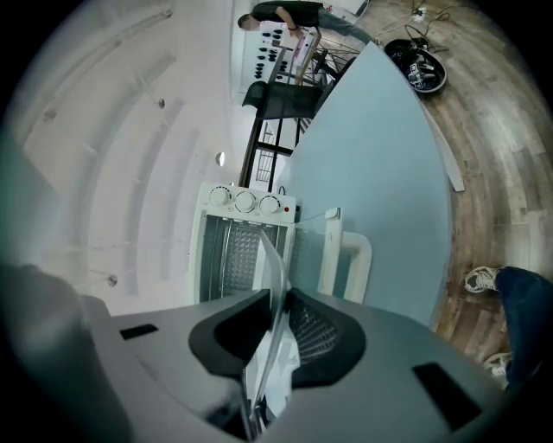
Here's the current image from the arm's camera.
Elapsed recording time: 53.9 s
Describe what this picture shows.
A sideways fisheye view from a gripper shows a white toaster oven with three knobs on a pale table, with people and a black tub of items elsewhere in the room.
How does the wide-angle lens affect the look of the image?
The view is strongly curved, with dark, rounded corners.
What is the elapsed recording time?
53.9 s
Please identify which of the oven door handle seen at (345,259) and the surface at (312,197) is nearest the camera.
Closer: the oven door handle seen at (345,259)
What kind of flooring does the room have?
Wood-look planks
